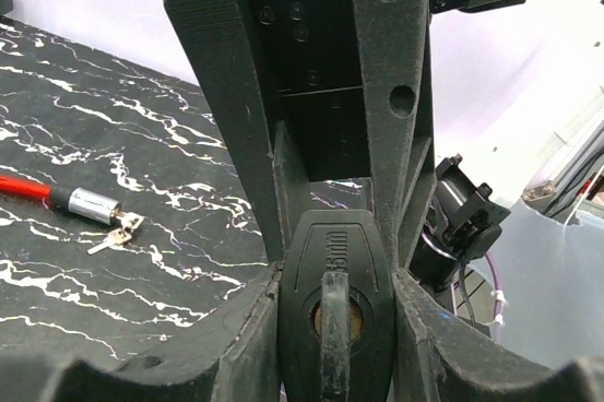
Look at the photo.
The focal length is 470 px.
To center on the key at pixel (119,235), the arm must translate left.
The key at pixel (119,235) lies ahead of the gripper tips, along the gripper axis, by 0.192 meters.
